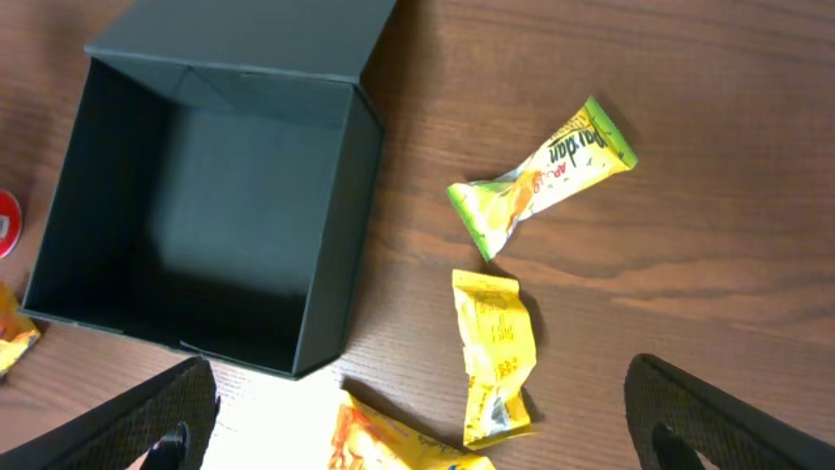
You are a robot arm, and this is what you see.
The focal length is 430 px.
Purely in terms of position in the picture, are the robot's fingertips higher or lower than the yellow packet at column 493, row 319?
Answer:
lower
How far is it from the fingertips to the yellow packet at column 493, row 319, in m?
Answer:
~0.19 m
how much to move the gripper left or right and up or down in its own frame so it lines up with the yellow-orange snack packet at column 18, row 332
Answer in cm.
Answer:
32 cm to the left and 15 cm down
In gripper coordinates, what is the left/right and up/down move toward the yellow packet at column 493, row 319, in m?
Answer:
0.05 m to the right and 0.09 m down
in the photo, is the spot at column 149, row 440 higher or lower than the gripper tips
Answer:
lower
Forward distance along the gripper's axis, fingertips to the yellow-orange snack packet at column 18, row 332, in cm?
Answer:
~20 cm
